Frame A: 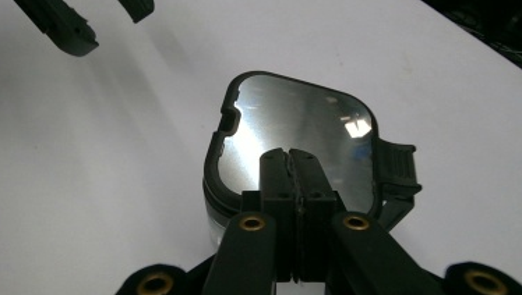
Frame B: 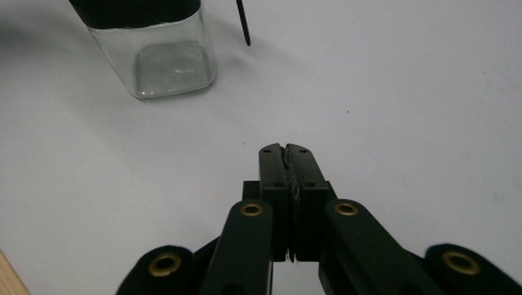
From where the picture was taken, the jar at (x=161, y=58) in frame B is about 183 mm away.
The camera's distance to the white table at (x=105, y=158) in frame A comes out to 217 mm.
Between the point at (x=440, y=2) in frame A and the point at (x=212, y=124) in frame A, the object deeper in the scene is the point at (x=440, y=2) in frame A.
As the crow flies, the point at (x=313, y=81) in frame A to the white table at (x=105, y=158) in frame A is 190 mm.
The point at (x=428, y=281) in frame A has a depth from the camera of 53 mm.
